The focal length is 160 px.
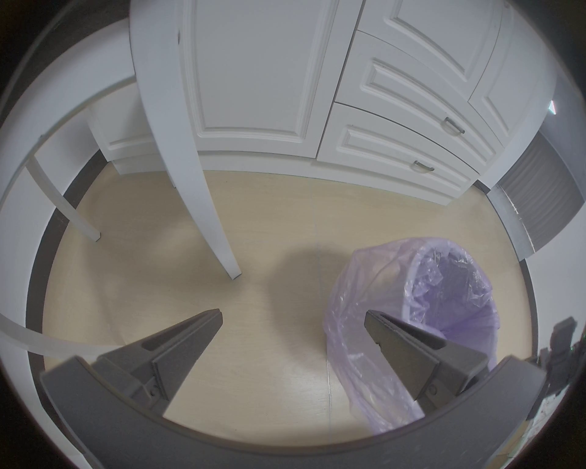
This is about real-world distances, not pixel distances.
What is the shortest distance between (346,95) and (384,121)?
132 millimetres

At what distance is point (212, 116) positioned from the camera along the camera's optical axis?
1.062ft

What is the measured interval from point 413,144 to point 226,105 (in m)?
0.56

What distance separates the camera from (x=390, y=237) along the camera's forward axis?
464 millimetres

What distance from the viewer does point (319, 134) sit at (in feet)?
1.28

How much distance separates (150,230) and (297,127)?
48.9 centimetres

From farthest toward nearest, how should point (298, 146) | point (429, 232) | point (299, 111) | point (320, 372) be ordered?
point (429, 232)
point (298, 146)
point (299, 111)
point (320, 372)

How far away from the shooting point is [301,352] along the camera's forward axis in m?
0.27

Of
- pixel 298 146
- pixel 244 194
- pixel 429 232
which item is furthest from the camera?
pixel 429 232

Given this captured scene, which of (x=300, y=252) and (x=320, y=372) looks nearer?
(x=320, y=372)

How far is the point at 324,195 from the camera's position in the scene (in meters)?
0.51

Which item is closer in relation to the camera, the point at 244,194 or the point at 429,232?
the point at 244,194

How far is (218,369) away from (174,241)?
0.31 metres

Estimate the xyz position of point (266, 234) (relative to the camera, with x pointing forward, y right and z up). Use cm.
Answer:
(40.0, -6.7, 0.3)

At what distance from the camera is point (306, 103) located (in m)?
0.32

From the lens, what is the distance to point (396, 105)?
0.952 ft

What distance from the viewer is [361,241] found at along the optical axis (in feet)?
1.43

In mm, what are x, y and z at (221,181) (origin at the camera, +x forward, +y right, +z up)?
(471, -231, 174)

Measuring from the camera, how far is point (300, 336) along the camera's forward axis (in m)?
0.29

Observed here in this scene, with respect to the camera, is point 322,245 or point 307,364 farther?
point 322,245

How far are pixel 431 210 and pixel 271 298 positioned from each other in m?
0.80

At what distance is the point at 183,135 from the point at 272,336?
336 millimetres

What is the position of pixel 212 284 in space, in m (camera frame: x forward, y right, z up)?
(0.312, -0.174, -0.106)
